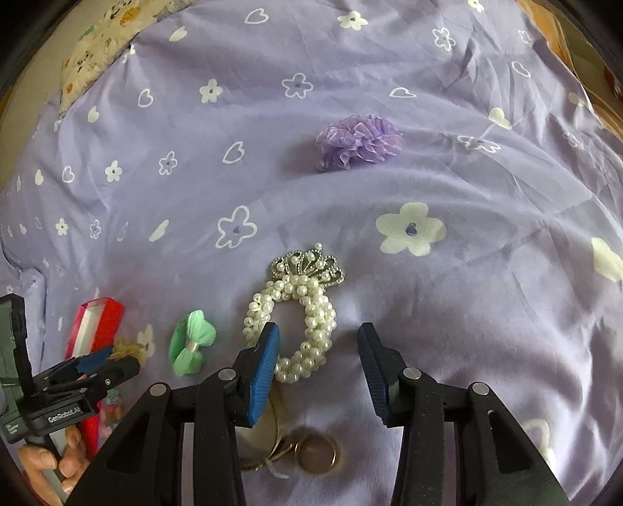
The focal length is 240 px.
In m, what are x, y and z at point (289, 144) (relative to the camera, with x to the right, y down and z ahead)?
(-0.032, -0.142, 0.252)

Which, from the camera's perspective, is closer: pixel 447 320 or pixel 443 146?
pixel 447 320

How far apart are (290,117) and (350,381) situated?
1.010 feet

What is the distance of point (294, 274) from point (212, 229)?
115 mm

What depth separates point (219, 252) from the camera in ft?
0.634

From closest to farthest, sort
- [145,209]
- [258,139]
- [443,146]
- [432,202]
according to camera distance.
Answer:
[432,202]
[443,146]
[258,139]
[145,209]

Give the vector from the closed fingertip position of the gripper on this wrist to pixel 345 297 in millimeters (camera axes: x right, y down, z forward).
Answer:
(15, -19, 3)

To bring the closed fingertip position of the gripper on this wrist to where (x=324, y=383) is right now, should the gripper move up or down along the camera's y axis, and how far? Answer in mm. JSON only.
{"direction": "down", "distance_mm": 22}

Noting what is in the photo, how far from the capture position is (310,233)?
0.561 ft

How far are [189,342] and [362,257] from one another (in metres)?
0.122

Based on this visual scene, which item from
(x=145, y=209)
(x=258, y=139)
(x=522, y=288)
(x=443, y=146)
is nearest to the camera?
(x=522, y=288)

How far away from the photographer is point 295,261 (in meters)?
0.157

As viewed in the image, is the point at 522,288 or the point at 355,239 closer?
the point at 522,288

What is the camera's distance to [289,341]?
13.0 cm

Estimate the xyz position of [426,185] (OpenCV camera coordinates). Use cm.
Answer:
(8.0, -6.0, 15.5)

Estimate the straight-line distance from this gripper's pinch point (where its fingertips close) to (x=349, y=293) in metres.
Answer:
0.028

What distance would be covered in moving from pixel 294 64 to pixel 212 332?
0.347 m

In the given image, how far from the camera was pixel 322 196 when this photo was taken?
18.5 centimetres

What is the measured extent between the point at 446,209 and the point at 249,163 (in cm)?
22.3

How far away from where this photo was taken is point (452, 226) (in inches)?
5.01

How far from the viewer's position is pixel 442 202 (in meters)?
0.140

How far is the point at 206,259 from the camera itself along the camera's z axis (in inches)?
7.66

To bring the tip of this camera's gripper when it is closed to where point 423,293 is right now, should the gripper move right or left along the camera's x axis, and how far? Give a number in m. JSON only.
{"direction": "right", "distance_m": 0.053}

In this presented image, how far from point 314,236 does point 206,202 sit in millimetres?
156

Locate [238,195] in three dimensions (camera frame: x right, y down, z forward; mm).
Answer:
(-81, -74, 231)

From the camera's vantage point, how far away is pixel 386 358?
0.289 feet

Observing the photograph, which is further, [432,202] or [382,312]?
[432,202]
